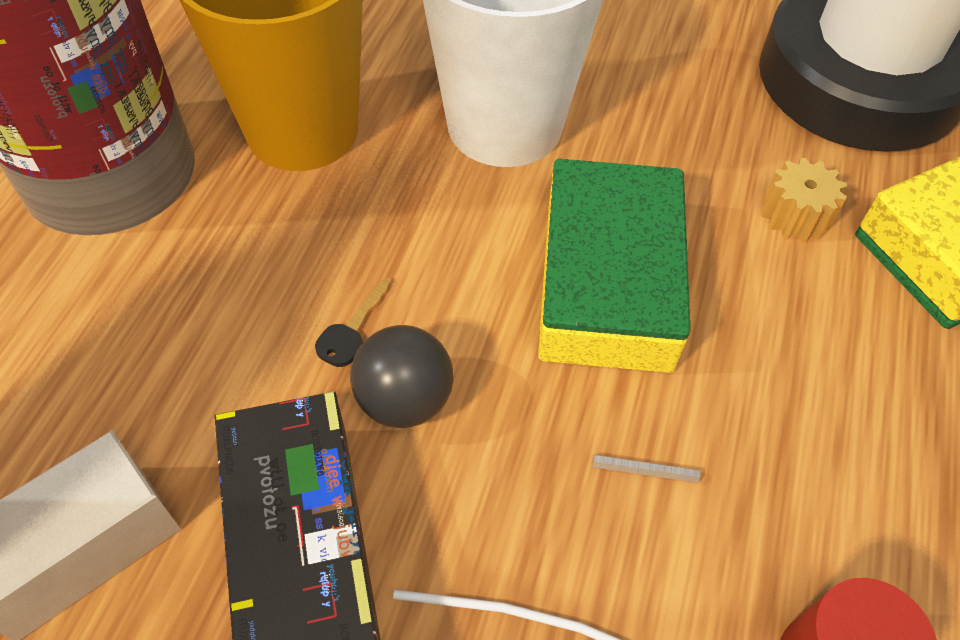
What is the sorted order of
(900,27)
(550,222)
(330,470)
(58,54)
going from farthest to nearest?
(900,27), (550,222), (58,54), (330,470)

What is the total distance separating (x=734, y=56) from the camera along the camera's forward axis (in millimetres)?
513

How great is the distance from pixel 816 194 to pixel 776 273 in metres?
0.042

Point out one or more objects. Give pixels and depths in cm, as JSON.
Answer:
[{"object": "key", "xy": [348, 333], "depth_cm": 39.8}, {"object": "ball", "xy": [401, 376], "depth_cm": 34.4}]

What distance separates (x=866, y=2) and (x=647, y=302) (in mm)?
200

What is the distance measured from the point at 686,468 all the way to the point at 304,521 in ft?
0.512

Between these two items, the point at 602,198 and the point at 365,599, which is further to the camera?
the point at 602,198

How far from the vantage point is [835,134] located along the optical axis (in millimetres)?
466

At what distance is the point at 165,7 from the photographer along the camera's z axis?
1.736 feet

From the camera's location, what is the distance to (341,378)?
389 mm

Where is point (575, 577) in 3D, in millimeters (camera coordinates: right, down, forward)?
(37, 100, 342)

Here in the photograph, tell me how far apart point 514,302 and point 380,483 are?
0.108m

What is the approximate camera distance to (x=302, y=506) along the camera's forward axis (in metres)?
0.318

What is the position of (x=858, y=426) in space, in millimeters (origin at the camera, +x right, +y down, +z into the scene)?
(164, 46, 380)

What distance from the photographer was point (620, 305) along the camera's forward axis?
0.372 meters

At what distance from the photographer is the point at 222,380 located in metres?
0.388

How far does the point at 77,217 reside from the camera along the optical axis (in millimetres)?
420

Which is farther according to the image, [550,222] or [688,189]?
[688,189]
